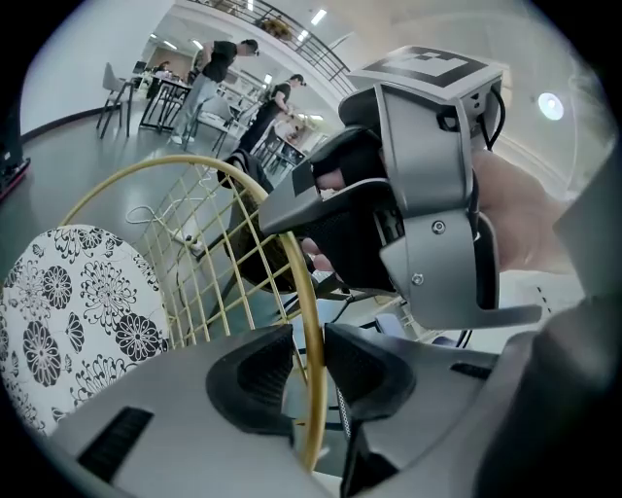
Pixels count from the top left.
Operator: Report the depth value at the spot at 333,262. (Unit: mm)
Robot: 121 mm.
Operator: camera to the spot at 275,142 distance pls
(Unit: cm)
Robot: Roughly 242.6 cm.
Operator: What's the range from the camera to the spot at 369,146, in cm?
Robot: I'd estimate 8.0 cm.
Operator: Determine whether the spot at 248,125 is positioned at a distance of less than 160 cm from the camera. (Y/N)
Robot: N.
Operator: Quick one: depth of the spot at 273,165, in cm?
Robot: Roughly 299.6 cm.
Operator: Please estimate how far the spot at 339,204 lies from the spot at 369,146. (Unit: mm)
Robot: Around 44 mm.
